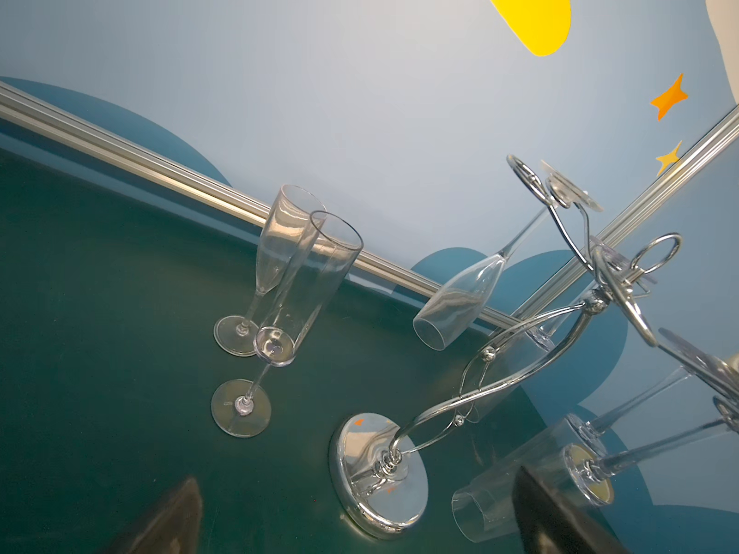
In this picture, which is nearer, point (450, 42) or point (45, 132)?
point (45, 132)

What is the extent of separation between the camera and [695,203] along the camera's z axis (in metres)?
0.72

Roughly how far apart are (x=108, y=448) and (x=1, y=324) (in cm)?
15.5

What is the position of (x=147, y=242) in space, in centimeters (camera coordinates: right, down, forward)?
(-32.2, -4.6, 43.9)

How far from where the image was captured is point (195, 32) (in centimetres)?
41.3

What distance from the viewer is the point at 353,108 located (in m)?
0.51

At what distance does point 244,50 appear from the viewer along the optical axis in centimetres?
43.7

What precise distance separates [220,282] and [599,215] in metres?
0.86

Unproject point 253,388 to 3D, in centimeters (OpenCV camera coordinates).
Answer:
(-13.3, 11.9, 33.9)

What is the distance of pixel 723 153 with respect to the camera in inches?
28.10

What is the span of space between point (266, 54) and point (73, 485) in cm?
49.8

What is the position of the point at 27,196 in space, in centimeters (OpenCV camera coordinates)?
(-43.4, -9.5, 38.1)

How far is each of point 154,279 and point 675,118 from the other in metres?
0.98

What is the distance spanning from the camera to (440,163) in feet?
2.00

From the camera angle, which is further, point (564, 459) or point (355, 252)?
point (564, 459)

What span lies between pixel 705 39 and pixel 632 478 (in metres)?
0.77

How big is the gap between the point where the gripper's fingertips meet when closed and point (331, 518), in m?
0.29

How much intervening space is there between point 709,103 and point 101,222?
42.76 inches

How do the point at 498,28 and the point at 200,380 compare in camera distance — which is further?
the point at 498,28

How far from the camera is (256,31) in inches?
16.92

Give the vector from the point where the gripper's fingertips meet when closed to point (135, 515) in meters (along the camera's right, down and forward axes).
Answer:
(-0.187, 0.122, 0.139)

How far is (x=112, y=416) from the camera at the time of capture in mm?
268

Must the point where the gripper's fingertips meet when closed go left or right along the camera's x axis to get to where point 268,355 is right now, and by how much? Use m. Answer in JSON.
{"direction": "left", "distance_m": 0.090}

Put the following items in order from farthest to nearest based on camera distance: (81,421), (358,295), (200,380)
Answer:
(358,295) → (200,380) → (81,421)

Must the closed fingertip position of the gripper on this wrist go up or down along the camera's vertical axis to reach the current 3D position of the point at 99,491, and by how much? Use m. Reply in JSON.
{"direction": "down", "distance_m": 0.102}

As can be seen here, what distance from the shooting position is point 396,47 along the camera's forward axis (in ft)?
1.58

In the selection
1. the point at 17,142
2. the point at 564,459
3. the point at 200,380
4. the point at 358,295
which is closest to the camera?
the point at 564,459
